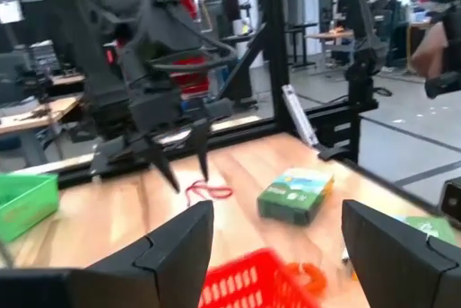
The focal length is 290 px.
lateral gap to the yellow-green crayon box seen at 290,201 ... 3.6 cm to the right
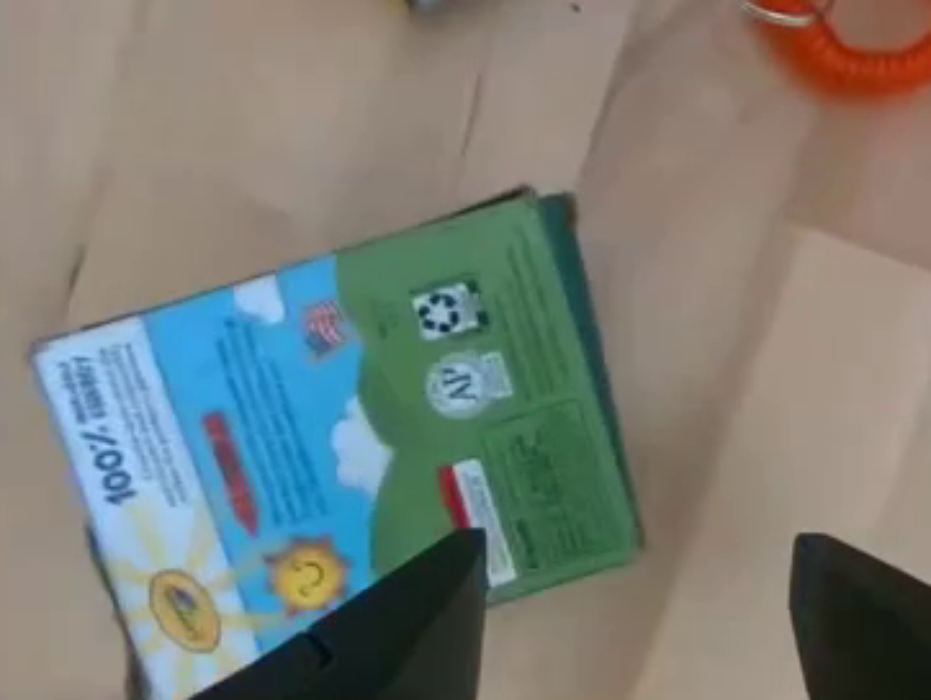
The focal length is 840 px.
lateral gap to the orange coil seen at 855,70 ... 5.0 cm to the right
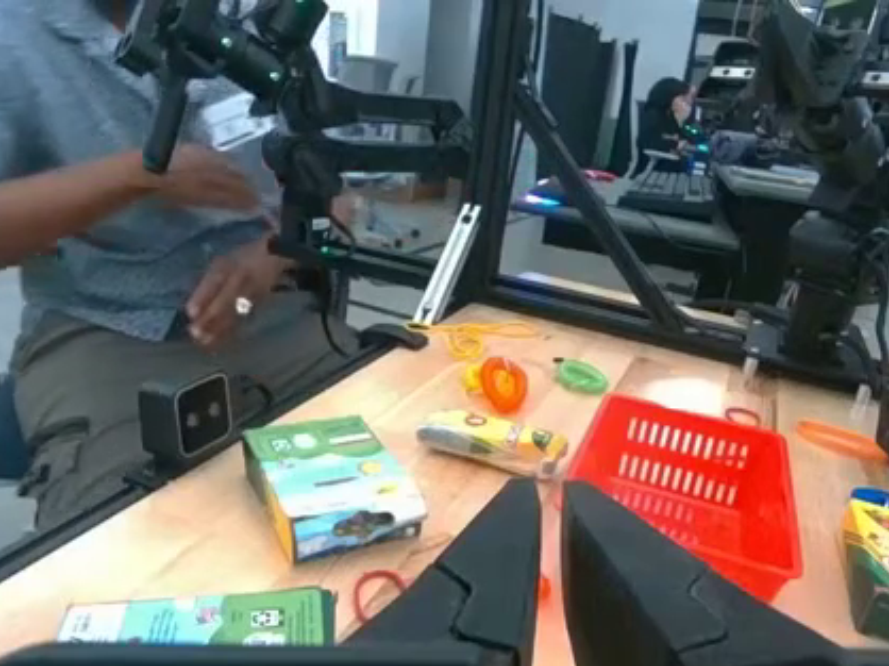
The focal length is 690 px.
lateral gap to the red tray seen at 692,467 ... 11.8 cm to the right
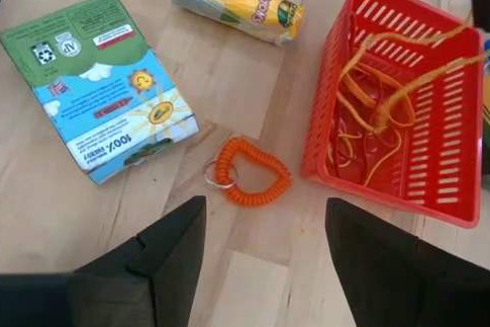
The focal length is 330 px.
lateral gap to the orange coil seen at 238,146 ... 1.2 cm to the left
